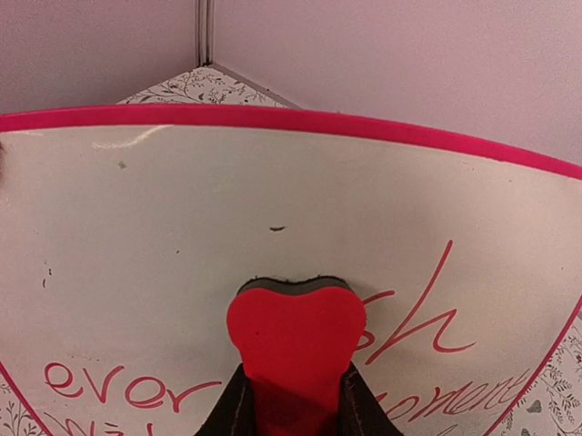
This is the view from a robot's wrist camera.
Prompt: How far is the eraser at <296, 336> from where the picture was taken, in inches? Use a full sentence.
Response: The distance from the camera to the eraser at <296, 336> is 3.2 in.

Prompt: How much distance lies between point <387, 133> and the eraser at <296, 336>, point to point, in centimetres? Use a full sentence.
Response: The distance of point <387, 133> from the eraser at <296, 336> is about 6.1 cm.

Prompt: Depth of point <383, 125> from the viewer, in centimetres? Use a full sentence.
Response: Point <383, 125> has a depth from the camera of 8.0 cm.

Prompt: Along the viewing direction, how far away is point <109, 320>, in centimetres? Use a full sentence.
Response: Point <109, 320> sits 10.0 cm from the camera.

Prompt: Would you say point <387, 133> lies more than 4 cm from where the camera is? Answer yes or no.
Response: yes

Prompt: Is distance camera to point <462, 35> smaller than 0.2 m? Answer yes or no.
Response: no

